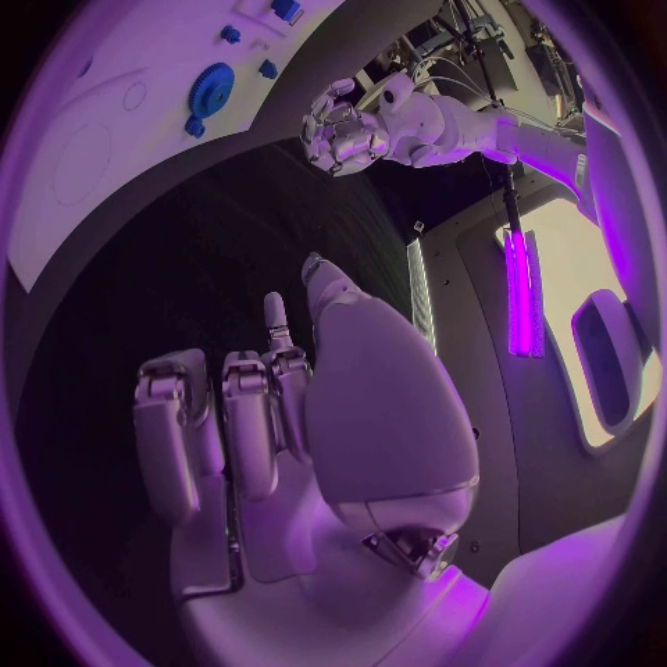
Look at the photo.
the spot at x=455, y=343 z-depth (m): 1.58
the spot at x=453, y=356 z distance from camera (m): 1.54
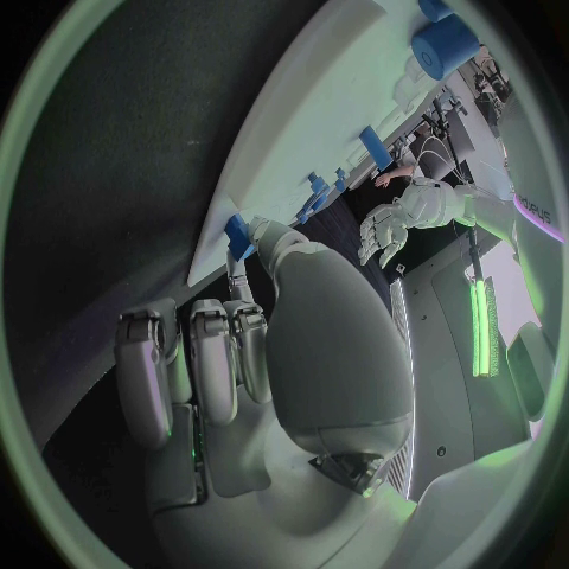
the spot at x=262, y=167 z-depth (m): 0.07
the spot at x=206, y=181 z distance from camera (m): 0.08
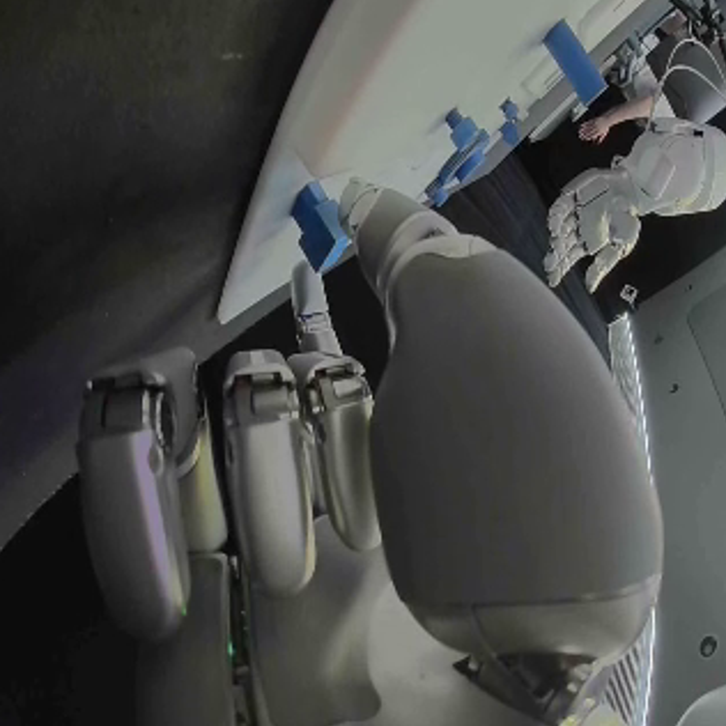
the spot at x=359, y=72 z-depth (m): 0.06
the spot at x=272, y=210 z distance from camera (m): 0.12
